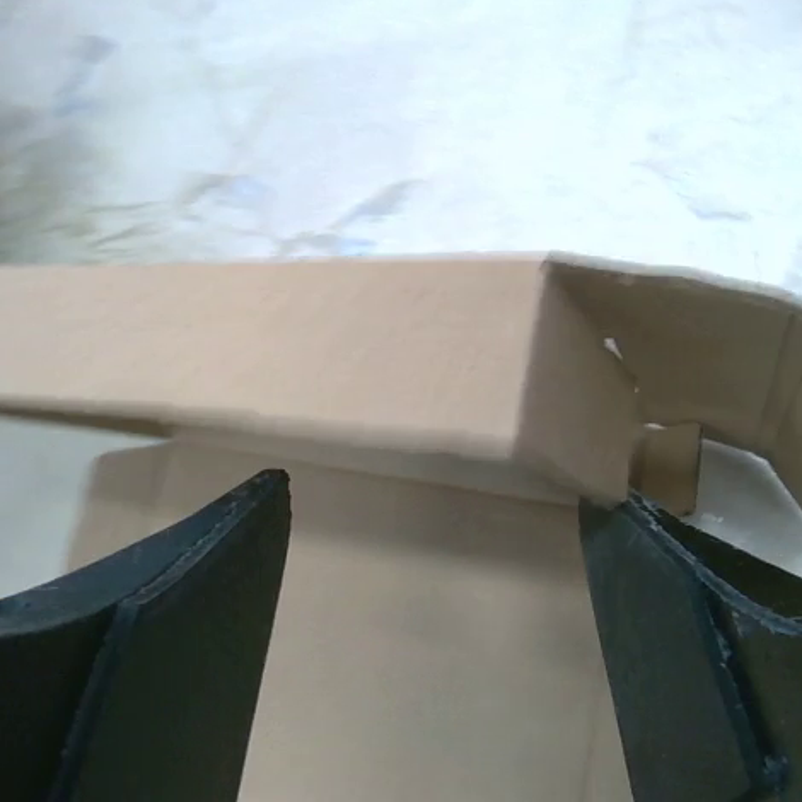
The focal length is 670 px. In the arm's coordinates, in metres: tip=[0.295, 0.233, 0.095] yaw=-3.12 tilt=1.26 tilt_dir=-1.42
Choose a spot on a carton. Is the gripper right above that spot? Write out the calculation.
Carton: pixel (441, 401)
Where the gripper would land: (430, 483)
Offset right in the picture ≈ 0.022 m
Offset up in the picture ≈ 0.000 m
Picture right, in the arm's axes = (cos(yaw), sin(yaw)) = (cos(-3.12), sin(-3.12)) = (-1.000, -0.022)
Picture up, in the arm's axes = (-sin(yaw), cos(yaw)) = (0.022, -1.000)
Move = offset right * picture right + offset up * picture up = 0.022 * (-1.000, -0.022) + 0.000 * (0.022, -1.000) = (-0.022, 0.000) m
New position = tip + move = (0.295, 0.233) + (-0.022, 0.000) = (0.273, 0.233) m
Distance to move = sqrt((-0.022)^2 + 0.000^2) = 0.022 m
Lined up (within 0.02 m)? 0.022 >= 0.02, so no
